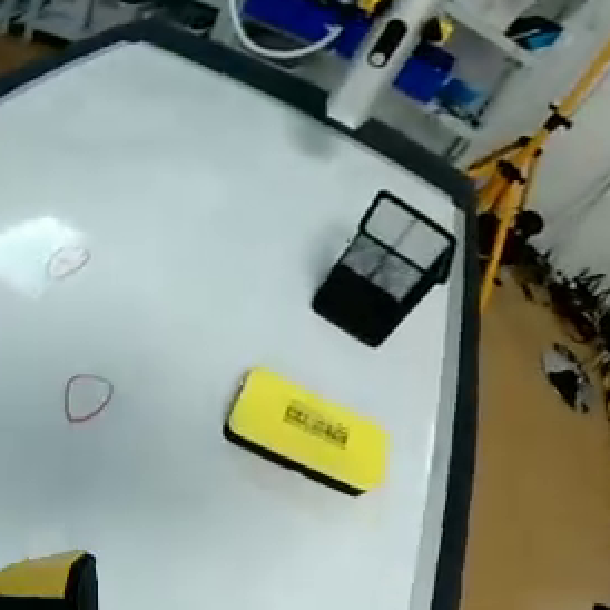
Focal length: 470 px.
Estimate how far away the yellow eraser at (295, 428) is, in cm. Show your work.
True size ≈ 10.7 cm
Endpoints: (237, 400), (383, 471)
Size in the image = √((383 - 237)² + (471 - 400)²) = 162 px
Distance = focal length · true size / size in the image = 470 · 10.7 / 162 = 31.0 cm
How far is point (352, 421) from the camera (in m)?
0.320
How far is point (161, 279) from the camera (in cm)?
34.1
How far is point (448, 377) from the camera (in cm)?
44.2
